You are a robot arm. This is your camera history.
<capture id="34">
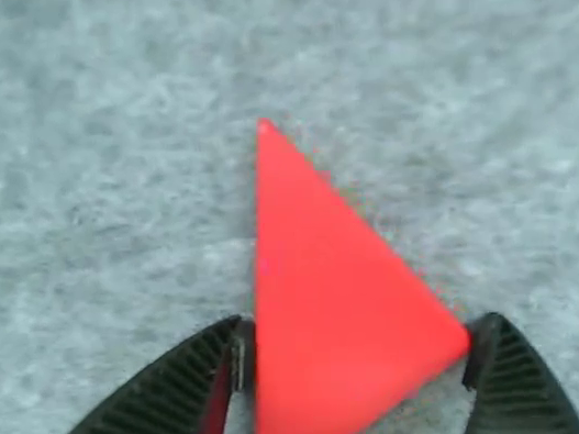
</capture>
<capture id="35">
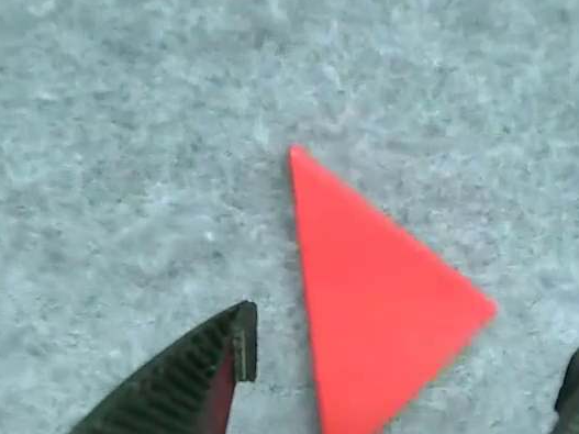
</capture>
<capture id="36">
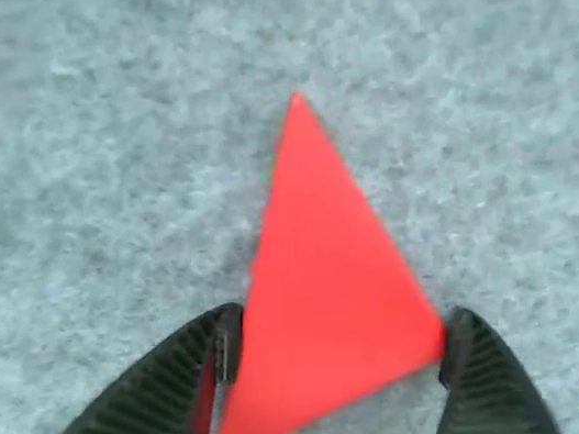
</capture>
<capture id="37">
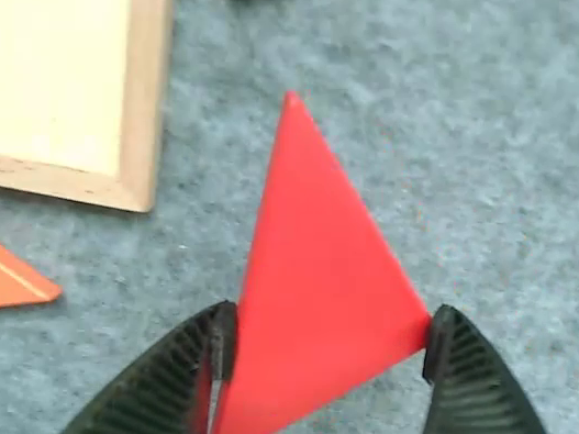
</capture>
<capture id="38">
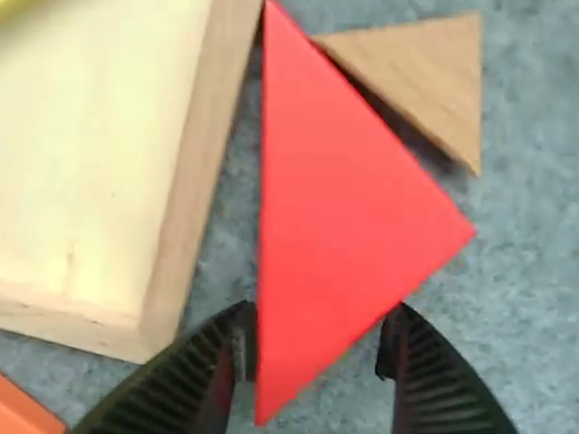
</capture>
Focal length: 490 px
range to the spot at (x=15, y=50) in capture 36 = 9.6 cm.
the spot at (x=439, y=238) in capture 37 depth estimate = 15.4 cm.
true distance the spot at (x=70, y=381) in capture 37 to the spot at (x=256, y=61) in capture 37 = 12.0 cm.
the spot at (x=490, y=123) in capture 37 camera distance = 14.6 cm.
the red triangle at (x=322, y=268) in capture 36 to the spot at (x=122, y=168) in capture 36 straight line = 4.7 cm.
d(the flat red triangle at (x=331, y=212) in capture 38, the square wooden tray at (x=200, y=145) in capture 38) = 3.3 cm.
